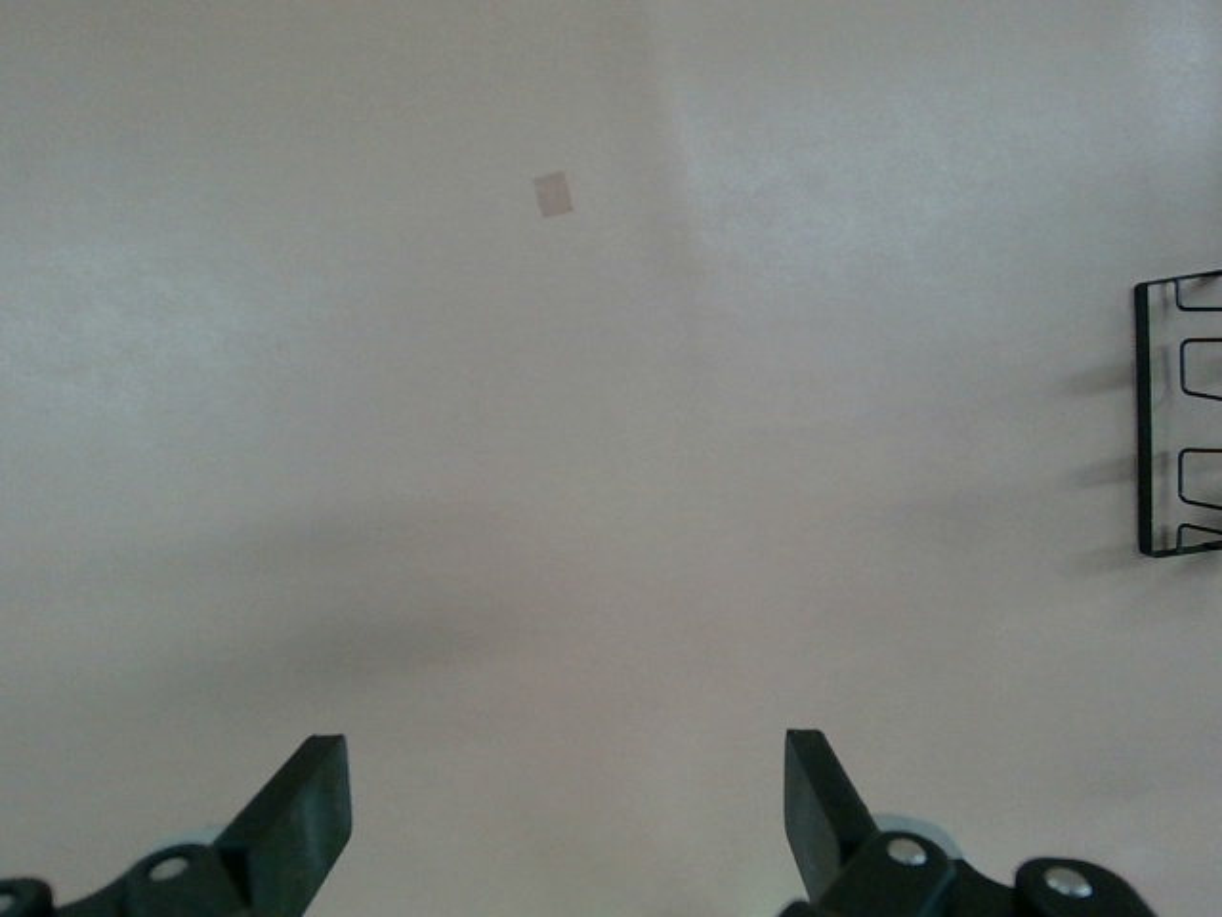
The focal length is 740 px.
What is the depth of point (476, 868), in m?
0.64
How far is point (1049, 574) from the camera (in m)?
0.62
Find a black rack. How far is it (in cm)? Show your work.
Position in the image: (1180, 419)
Endpoints: (1178, 277), (1178, 554)
Apparent size = 554 - 277 = 277 px
Physical size ≈ 22.9 cm
Distance = focal length · physical size / apparent size = 740 · 22.9 / 277 = 61.2 cm
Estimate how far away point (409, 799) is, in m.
0.62
